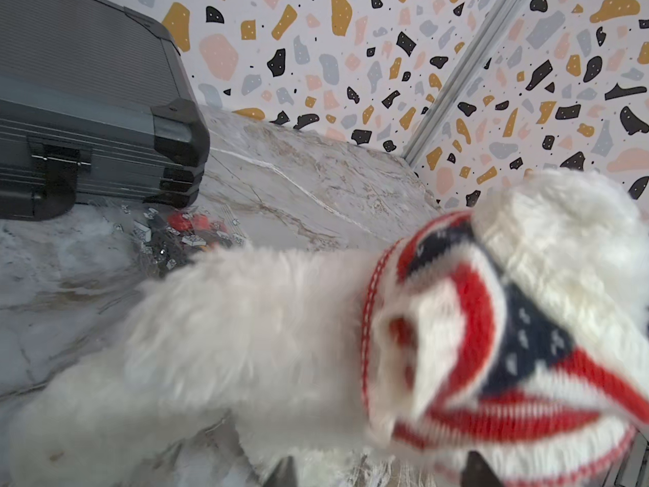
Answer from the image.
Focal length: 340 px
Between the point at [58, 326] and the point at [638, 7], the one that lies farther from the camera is the point at [638, 7].
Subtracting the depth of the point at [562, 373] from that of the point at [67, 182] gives 23.4 cm.
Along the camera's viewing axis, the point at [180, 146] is 34.4 cm out.
